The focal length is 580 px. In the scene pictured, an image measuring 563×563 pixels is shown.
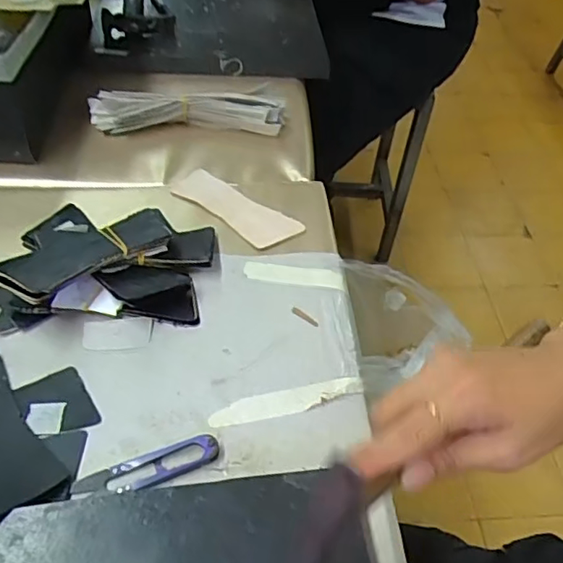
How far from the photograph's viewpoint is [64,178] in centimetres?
58.0

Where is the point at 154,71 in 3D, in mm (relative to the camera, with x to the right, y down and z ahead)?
(-157, -259, 715)

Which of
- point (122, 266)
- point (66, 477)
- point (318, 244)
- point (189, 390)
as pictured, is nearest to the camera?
point (66, 477)

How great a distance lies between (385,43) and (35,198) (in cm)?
74.6

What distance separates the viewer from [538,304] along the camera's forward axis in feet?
5.067

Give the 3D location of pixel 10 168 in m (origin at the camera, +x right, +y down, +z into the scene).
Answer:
(-0.267, -0.111, 0.572)

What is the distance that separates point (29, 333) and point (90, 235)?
0.093 metres

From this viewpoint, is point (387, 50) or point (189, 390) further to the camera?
point (387, 50)

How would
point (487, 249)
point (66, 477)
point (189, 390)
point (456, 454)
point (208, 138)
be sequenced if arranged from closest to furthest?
point (456, 454) → point (66, 477) → point (189, 390) → point (208, 138) → point (487, 249)

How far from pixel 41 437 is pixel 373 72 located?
3.042ft

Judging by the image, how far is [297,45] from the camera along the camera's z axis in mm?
762

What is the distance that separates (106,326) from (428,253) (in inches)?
50.36

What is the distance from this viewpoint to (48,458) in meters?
0.376

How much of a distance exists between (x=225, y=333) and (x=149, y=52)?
16.92 inches

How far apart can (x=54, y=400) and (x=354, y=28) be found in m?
0.850

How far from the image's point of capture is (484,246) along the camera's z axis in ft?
5.383

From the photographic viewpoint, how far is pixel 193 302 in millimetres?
471

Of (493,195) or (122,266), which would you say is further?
(493,195)

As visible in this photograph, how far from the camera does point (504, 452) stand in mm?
288

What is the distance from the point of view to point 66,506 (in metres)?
0.339

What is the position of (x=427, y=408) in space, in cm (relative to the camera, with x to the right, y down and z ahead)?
(7.2, 6.3, 28.7)

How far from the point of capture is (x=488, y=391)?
286mm

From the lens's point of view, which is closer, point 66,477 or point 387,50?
point 66,477
